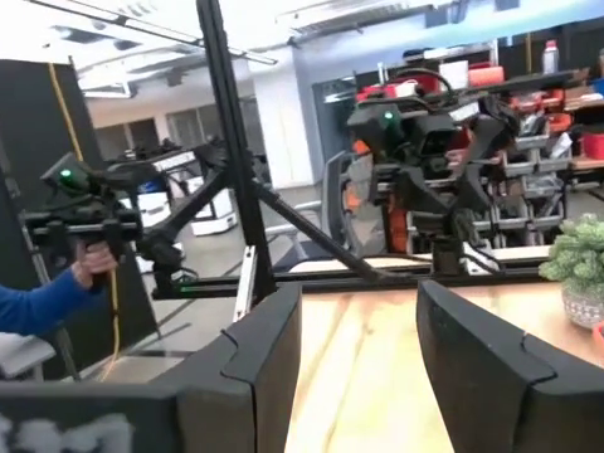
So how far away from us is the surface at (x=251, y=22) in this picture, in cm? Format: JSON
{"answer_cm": 468.2}
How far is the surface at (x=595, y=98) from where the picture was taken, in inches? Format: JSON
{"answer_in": 132.1}
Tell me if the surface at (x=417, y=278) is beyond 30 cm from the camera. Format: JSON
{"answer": true}
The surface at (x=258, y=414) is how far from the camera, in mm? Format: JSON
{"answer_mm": 62}
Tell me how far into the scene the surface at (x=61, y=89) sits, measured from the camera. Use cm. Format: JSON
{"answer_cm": 229.2}
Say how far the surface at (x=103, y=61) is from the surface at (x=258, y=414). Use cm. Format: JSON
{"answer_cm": 546.1}
